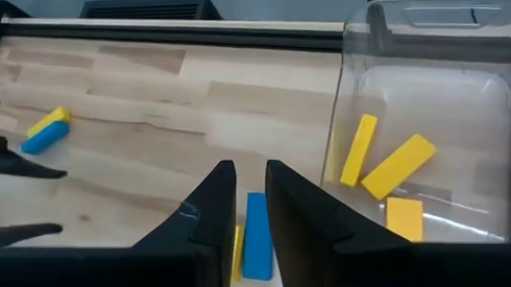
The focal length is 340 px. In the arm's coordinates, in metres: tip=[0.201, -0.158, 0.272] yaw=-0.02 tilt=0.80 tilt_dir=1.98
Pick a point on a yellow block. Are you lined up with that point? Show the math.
Yellow block: pixel (417, 149)
Spot straight below the gripper: (343, 223)
Error right in the picture ≈ 0.081 m
Error up in the picture ≈ 0.068 m
Picture right, in the arm's axes = (cos(yaw), sin(yaw)) = (cos(-0.02), sin(-0.02)) = (1.000, -0.020)
Picture up, in the arm's axes = (-sin(yaw), cos(yaw)) = (0.020, 1.000)
Move = error right × picture right + error up × picture up = 0.081 × (1.000, -0.020) + 0.068 × (0.020, 1.000) = (0.082, 0.066) m
Goal = tip + move = (0.201, -0.158) + (0.082, 0.066) = (0.283, -0.092) m
Length of the move = √(0.082² + 0.066²) = 0.105 m
Lined up (within 0.02 m)? 0.105 ≥ 0.02, so no
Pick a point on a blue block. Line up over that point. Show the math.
Blue block: pixel (258, 250)
Spot straight below the gripper: (343, 223)
Error right in the picture ≈ -0.088 m
Error up in the picture ≈ -0.027 m
Picture right, in the arm's axes = (cos(yaw), sin(yaw)) = (cos(-0.02), sin(-0.02)) = (1.000, -0.020)
Picture up, in the arm's axes = (-sin(yaw), cos(yaw)) = (0.020, 1.000)
Move = error right × picture right + error up × picture up = -0.088 × (1.000, -0.020) + (-0.027) × (0.020, 1.000) = (-0.089, -0.025) m
Goal = tip + move = (0.201, -0.158) + (-0.089, -0.025) = (0.112, -0.183) m
Length of the move = √((-0.089)² + (-0.025)²) = 0.092 m
Lined up before moving (within 0.02 m)? 0.092 ≥ 0.02, so no
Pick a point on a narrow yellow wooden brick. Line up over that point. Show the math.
Narrow yellow wooden brick: pixel (404, 209)
Spot straight below the gripper: (343, 223)
Error right in the picture ≈ 0.058 m
Error up in the picture ≈ 0.009 m
Picture right, in the arm's axes = (cos(yaw), sin(yaw)) = (cos(-0.02), sin(-0.02)) = (1.000, -0.020)
Picture up, in the arm's axes = (-sin(yaw), cos(yaw)) = (0.020, 1.000)
Move = error right × picture right + error up × picture up = 0.058 × (1.000, -0.020) + 0.009 × (0.020, 1.000) = (0.058, 0.008) m
Goal = tip + move = (0.201, -0.158) + (0.058, 0.008) = (0.259, -0.150) m
Length of the move = √(0.058² + 0.008²) = 0.059 m
Lined up before moving (within 0.02 m)? 0.059 ≥ 0.02, so no
